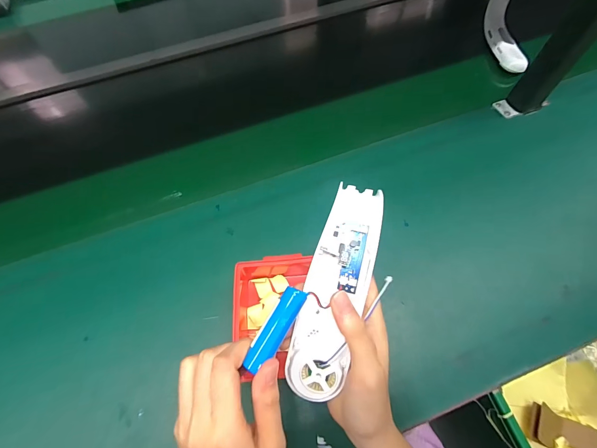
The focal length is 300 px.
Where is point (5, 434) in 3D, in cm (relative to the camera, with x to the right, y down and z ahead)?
(-35.7, 25.5, 36.7)

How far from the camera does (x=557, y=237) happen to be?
48.4cm

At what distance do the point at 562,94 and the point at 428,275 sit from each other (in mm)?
462

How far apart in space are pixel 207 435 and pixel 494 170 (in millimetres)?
587

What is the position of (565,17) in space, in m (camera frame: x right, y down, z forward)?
(0.397, -0.309, 0.452)

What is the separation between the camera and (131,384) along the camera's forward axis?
38.1 centimetres

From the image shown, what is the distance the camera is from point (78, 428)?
36.7 cm

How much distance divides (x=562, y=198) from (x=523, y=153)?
0.10m

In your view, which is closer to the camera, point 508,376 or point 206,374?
point 206,374

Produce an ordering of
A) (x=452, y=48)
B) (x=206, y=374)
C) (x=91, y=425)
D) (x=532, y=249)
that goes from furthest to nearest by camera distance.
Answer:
(x=452, y=48) > (x=532, y=249) > (x=91, y=425) > (x=206, y=374)

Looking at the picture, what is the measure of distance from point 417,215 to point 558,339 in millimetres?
228

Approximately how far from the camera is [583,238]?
1.547 feet

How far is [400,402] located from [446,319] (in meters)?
0.12

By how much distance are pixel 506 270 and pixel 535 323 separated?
0.266ft

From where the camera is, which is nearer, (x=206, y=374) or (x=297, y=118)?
(x=206, y=374)

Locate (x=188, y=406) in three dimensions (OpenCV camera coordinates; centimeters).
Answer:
(-7.8, 12.7, 21.6)

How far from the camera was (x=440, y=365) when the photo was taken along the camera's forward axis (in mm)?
396

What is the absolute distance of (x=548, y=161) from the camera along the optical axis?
1.793ft

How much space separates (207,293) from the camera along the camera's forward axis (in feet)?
1.42

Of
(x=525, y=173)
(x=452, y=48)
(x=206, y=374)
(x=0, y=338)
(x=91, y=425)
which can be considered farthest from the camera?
(x=452, y=48)

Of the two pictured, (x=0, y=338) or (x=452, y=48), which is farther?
(x=452, y=48)

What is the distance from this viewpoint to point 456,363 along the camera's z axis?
1.306ft

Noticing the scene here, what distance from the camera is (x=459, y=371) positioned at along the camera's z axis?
39.4 centimetres
